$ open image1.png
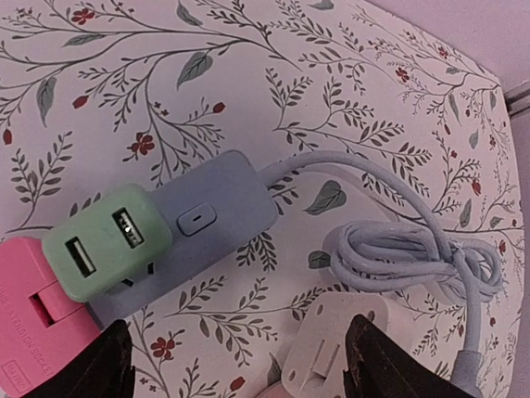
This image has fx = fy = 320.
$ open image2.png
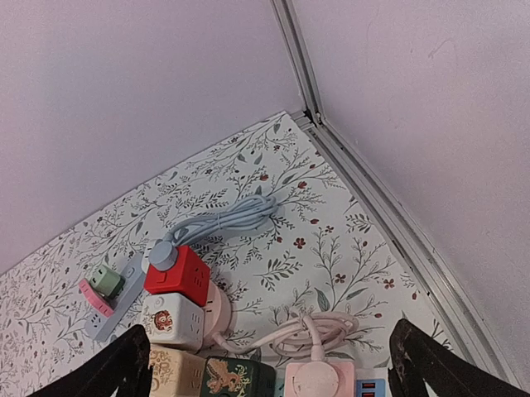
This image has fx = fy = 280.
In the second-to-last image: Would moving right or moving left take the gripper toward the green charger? left
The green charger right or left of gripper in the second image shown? left
